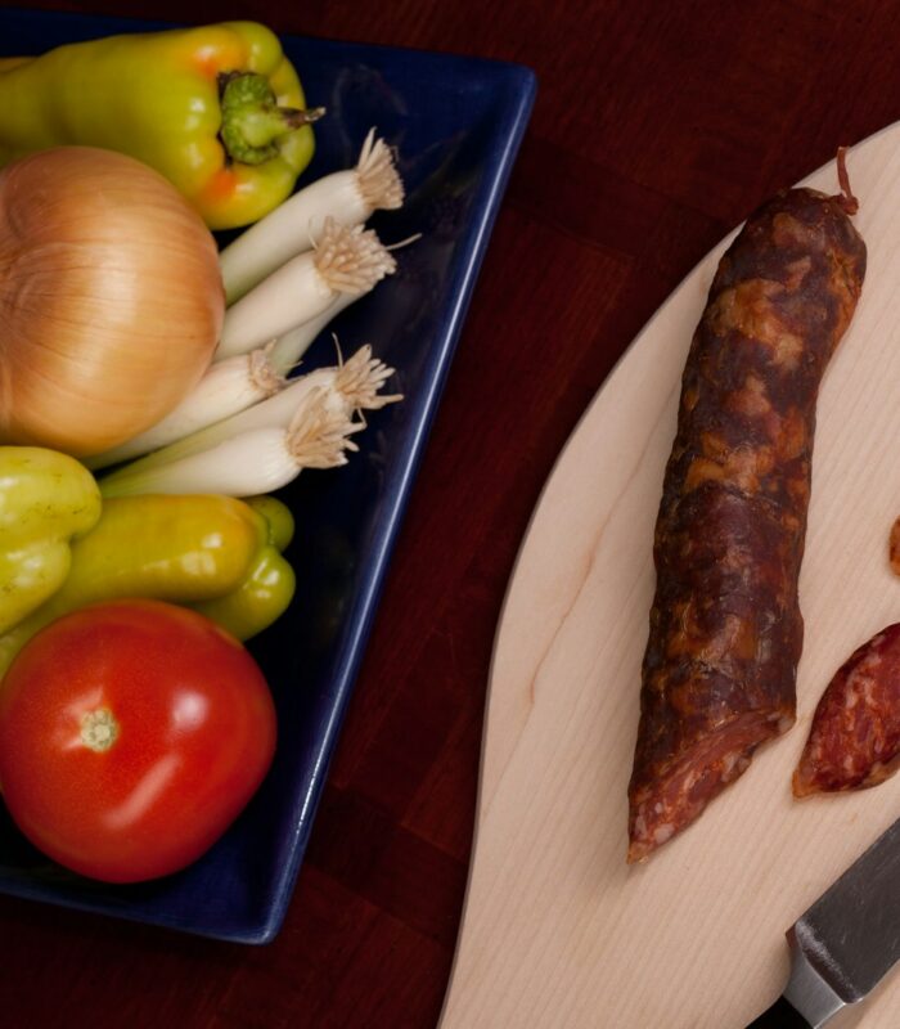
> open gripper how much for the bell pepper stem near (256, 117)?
~2 cm
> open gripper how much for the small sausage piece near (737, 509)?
~4 cm
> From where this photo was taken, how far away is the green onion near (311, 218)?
~63 cm
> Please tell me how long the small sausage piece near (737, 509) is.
~19 cm
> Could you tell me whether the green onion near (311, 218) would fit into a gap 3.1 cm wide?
yes
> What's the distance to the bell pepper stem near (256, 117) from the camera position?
~61 cm
